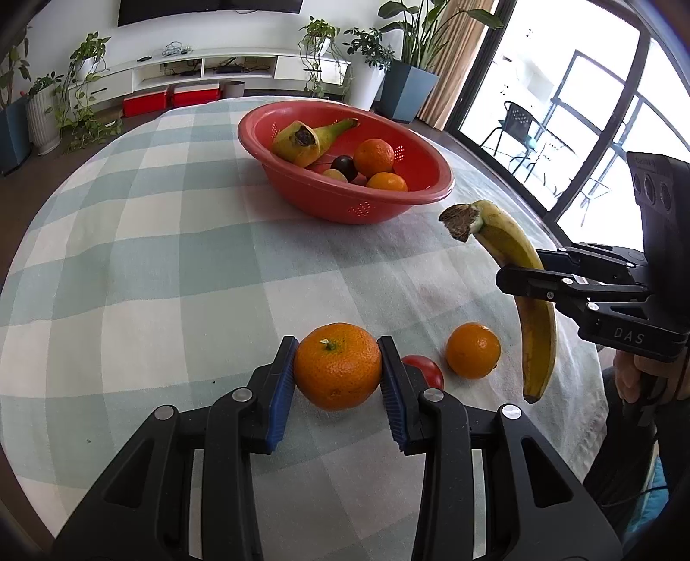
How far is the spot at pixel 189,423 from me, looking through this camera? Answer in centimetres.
6.3
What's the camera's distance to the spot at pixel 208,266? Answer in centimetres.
15.7
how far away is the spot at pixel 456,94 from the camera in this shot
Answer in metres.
1.852
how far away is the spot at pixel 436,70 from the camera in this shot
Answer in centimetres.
178.4
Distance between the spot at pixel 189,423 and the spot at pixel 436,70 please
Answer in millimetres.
2765
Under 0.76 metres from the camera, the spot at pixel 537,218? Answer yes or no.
no
